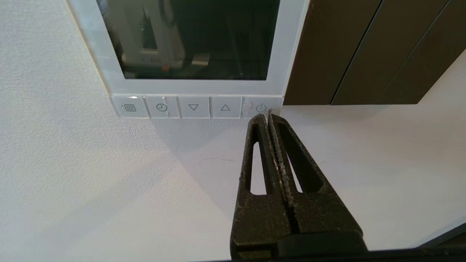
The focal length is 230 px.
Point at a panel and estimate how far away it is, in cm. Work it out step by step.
Location: (288, 47)
Endpoints: (93, 59), (294, 59)
Size in pixels = 294 - 93 = 201 px
Actual size ≈ 8.4 cm
Depth = focal length × actual size / size in pixels = 230 × 8.4 / 201 = 9.6 cm
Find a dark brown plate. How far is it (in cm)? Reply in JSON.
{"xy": [364, 51], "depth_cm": 10.7}
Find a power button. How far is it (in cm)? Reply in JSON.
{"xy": [261, 108], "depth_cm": 11.9}
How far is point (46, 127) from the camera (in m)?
0.147
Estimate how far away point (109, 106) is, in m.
0.138
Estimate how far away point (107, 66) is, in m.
0.098
